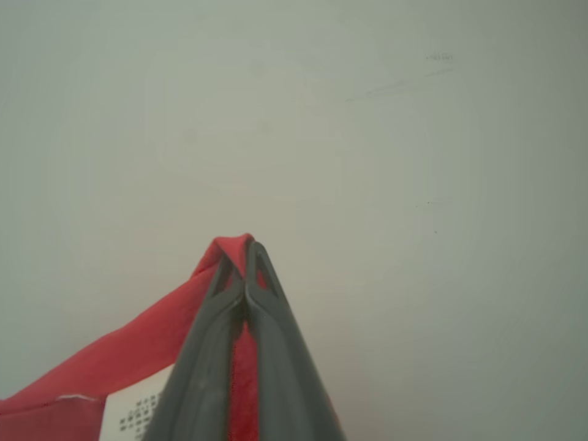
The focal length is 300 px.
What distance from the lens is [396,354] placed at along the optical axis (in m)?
0.331

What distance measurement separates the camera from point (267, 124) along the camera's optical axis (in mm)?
339

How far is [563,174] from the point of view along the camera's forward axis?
0.302m

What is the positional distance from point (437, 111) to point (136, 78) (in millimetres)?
333

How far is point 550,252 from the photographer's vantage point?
302 millimetres

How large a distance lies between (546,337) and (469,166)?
181mm

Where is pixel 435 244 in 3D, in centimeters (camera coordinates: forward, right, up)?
(32.3, 14.3, -2.5)

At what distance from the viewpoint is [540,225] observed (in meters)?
0.305

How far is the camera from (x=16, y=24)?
1.098ft

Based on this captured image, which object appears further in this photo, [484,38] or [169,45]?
[169,45]

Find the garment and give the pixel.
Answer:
(231, 245)

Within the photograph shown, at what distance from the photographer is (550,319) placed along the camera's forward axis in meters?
0.301

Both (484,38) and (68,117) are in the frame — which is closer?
(484,38)

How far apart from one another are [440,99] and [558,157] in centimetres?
11.8

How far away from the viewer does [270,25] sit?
331 mm

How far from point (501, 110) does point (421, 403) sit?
1.007 feet

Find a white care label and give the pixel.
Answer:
(140,410)

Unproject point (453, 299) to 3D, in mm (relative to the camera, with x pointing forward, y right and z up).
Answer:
(320, 162, -81)

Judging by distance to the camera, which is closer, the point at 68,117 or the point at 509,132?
the point at 509,132
